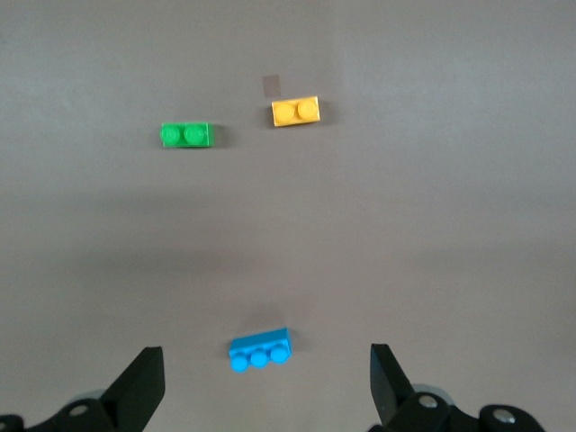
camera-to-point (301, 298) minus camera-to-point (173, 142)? 10 centimetres
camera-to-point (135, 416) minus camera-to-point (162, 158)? -39 centimetres
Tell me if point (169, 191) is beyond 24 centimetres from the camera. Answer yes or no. Yes
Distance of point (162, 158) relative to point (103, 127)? 10 centimetres
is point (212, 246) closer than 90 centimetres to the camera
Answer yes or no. Yes
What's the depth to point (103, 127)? 51 centimetres
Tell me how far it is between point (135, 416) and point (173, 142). 39 centimetres
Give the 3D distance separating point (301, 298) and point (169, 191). 27 centimetres
